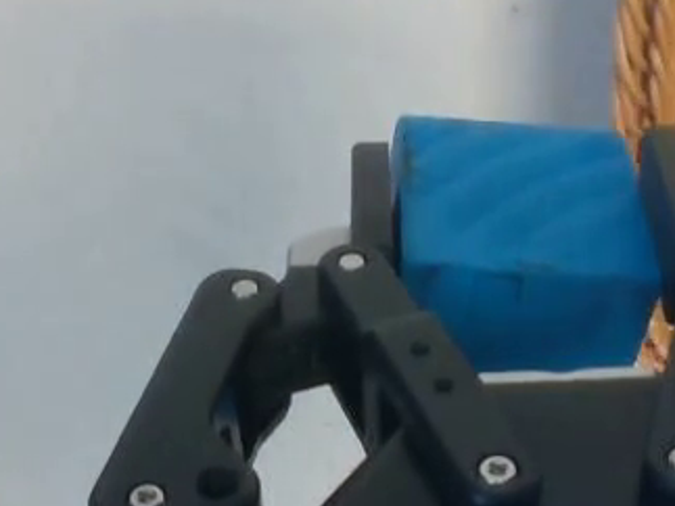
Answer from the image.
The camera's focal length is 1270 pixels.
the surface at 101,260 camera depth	49.7 cm.
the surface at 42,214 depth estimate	48.6 cm.
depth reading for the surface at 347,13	42.4 cm.
